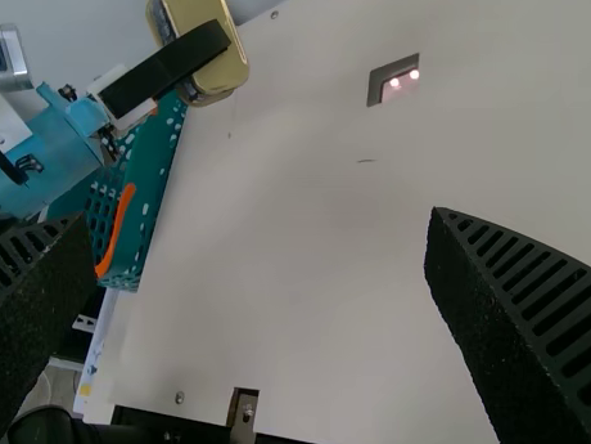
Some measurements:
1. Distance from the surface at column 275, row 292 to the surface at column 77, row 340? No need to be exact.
approximately 1126 mm
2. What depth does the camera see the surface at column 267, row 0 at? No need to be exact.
approximately 839 mm
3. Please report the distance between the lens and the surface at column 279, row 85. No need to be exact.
approximately 699 mm
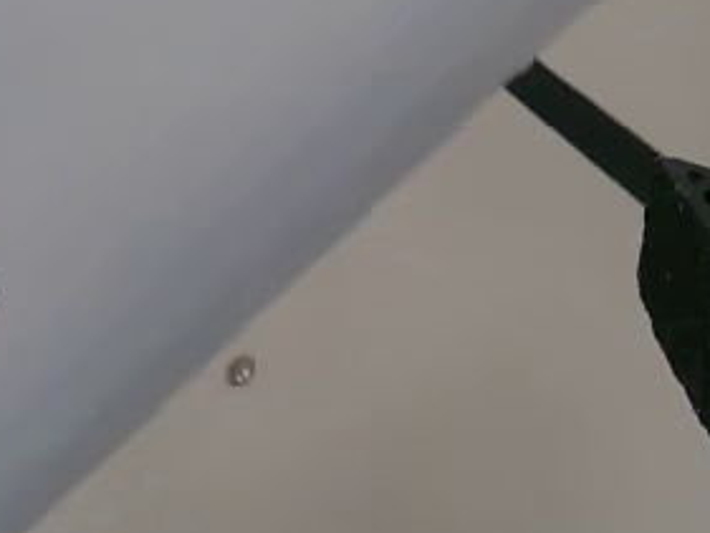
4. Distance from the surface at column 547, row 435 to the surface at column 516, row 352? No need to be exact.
approximately 33 mm
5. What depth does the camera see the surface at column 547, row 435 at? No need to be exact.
approximately 322 mm
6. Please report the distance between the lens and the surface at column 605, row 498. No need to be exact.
approximately 302 mm
